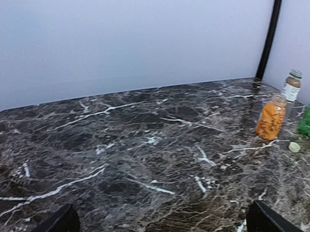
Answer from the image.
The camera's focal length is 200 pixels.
depth reading for the spot at pixel column 116, row 22 ... 53.0 centimeters
the orange bottle @ column 270, row 118 distance from viewpoint ... 44.3 centimeters
the spot at pixel column 119, row 74 distance to camera ... 62.2 centimeters
farther from camera (the spot at pixel column 189, row 64 vs the spot at pixel column 279, row 135) ... The spot at pixel column 189, row 64
sensor-to-spot at pixel column 182, row 34 distance ... 64.7 centimeters
viewer distance to the spot at pixel column 294, row 150 ... 43.3 centimeters
distance from the spot at pixel column 119, row 74 to the spot at pixel column 279, row 135 ... 51.0 centimeters
